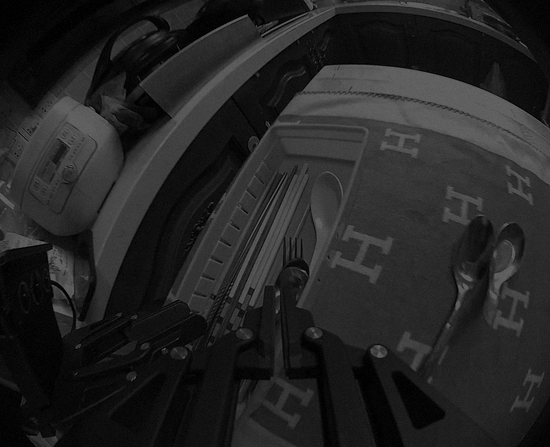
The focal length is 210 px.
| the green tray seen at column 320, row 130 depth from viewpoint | 8.1 inches |
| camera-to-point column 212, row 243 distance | 8.1 inches |
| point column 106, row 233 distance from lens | 8.6 inches |
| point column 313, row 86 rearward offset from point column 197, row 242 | 2.0 inches |
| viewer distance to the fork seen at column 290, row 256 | 7.8 inches |
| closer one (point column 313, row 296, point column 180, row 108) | point column 313, row 296 |
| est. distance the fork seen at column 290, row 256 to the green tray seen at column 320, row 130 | 5.4 inches |
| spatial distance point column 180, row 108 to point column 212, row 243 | 10.5 inches |
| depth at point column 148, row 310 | 12.4 inches |
